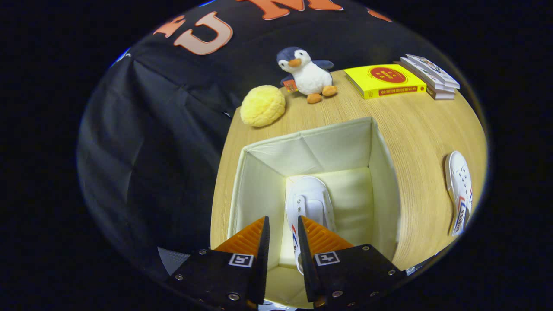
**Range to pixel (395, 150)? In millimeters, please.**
242 mm

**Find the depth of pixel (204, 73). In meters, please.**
0.564 m

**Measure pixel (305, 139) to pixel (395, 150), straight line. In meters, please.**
0.230 m

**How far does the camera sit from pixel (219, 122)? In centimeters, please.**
85.9 cm

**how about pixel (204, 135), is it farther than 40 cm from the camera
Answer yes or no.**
Yes

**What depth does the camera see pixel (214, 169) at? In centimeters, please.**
91.0 cm

